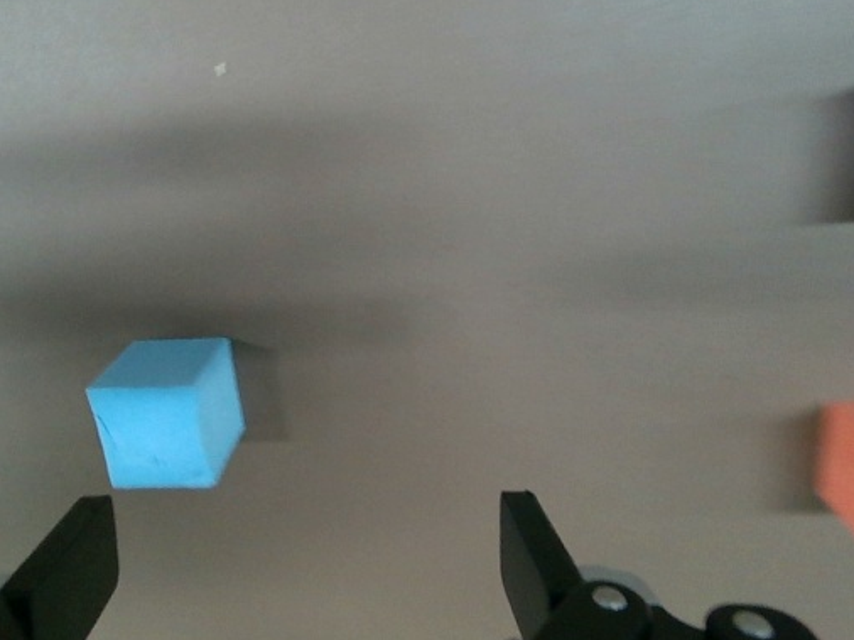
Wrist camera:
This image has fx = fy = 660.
Would a leftward swipe starting at the blue block at (x=166, y=404), as seen by the camera, head toward the orange block at (x=851, y=463)?
No.

So that the arms' paths don't cross, which object should the right-hand arm in the image handle, the blue block at (x=166, y=404) or the orange block at (x=851, y=463)?
The orange block.

